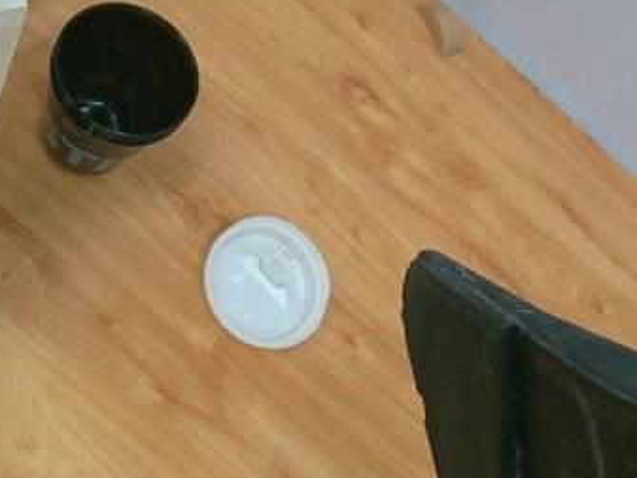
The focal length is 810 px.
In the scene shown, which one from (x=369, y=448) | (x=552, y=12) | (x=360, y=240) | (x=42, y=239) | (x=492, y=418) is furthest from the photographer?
(x=552, y=12)

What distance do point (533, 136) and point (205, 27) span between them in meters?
0.328

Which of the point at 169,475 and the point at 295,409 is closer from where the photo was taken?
the point at 169,475

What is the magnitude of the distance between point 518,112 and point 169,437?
17.55 inches

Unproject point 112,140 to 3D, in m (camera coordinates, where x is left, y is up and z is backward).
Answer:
(0.118, 0.056, -0.451)

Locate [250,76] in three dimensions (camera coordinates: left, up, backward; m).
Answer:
(0.054, 0.128, -0.632)

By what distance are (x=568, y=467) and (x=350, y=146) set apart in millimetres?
580

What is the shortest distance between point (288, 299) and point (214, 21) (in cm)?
22.7

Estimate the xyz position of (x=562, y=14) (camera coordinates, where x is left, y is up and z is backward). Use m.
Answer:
(-0.208, 0.196, -0.726)

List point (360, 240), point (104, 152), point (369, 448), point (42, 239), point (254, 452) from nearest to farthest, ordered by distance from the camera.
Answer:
point (104, 152), point (42, 239), point (254, 452), point (369, 448), point (360, 240)

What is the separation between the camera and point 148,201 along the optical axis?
558mm

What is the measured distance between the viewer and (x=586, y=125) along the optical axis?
0.806 m

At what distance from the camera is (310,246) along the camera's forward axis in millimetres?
601

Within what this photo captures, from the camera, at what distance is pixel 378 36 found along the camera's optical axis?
0.713m

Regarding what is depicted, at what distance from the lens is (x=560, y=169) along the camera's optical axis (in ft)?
2.554

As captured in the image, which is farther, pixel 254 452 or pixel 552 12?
pixel 552 12

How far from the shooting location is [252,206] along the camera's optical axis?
1.969ft

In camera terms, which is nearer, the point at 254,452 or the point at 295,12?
the point at 254,452

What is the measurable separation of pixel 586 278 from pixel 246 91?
13.55 inches

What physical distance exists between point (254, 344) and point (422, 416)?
0.142 m

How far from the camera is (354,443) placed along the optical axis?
588mm

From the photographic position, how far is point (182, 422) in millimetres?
528

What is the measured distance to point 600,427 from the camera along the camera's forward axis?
8.3 centimetres
